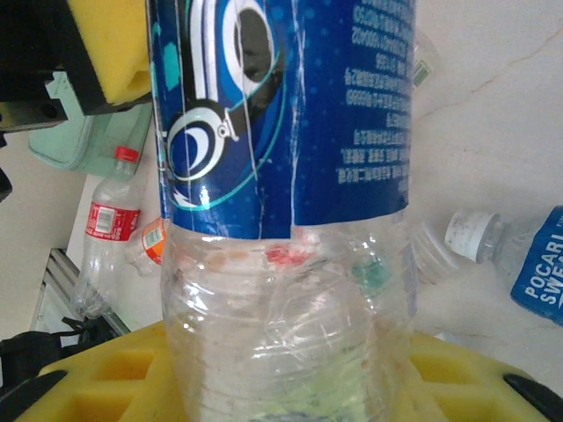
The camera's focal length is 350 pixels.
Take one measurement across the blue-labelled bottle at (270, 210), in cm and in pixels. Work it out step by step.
True span ≈ 4.2 cm
Endpoints: (171, 211), (401, 210)
Span in pixels = sqrt((401 - 171)^2 + (211 - 210)^2) = 230 px
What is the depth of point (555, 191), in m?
0.216
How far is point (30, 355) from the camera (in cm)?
40.1
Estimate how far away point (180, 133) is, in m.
0.056
